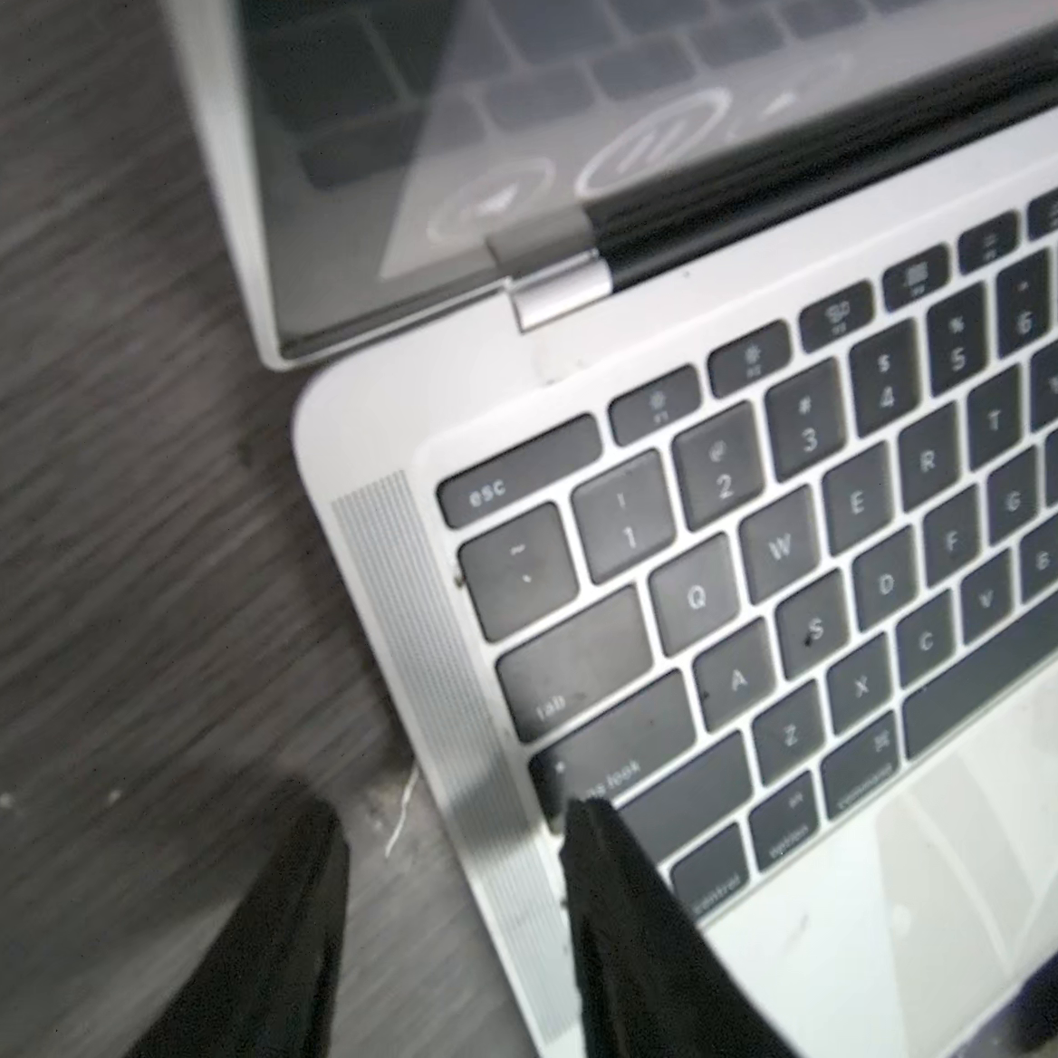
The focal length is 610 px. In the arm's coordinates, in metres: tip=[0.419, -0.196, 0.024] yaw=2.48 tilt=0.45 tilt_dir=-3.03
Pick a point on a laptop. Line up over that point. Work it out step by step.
Laptop: at (788, 297)
Where the gripper would land: (446, 837)
Error right in the image ≈ 0.058 m
Error up in the image ≈ 0.079 m
Image right, in the arm's axes = (cos(yaw), sin(yaw)) = (cos(2.48), sin(2.48)) = (-0.789, 0.614)
Image up, in the arm's axes = (-sin(yaw), cos(yaw)) = (-0.614, -0.789)
Move = error right × image right + error up × image up = 0.058 × (-0.789, 0.614) + 0.079 × (-0.614, -0.789) = (-0.094, -0.027) m
Goal = tip + move = (0.419, -0.196) + (-0.094, -0.027) = (0.325, -0.223) m
Length of the move = √((-0.094)² + (-0.027)²) = 0.098 m
Lined up before the move (within 0.02 m)? 0.098 ≥ 0.02, so no
